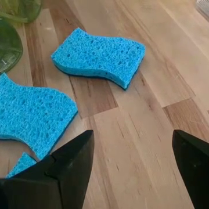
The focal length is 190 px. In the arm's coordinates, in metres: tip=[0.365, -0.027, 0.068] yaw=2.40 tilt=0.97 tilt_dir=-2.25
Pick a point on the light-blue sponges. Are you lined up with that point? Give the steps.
Light-blue sponges: pixel (16, 113)
Where the gripper would land, going straight down: (136, 173)
Error right in the image ≈ -0.121 m
Error up in the image ≈ 0.055 m
Image right, in the arm's axes = (cos(yaw), sin(yaw)) = (cos(2.40), sin(2.40)) = (-0.737, 0.675)
Image up, in the arm's axes = (-sin(yaw), cos(yaw)) = (-0.675, -0.737)
Move = error right · image right + error up · image up = -0.121 · (-0.737, 0.675) + 0.055 · (-0.675, -0.737) = (0.052, -0.122) m
New position = tip + move = (0.365, -0.027) + (0.052, -0.122) = (0.417, -0.149) m
Distance to move = √(0.052² + (-0.122)²) = 0.133 m
Lined up (within 0.02 m)? 0.133 ≥ 0.02, so no
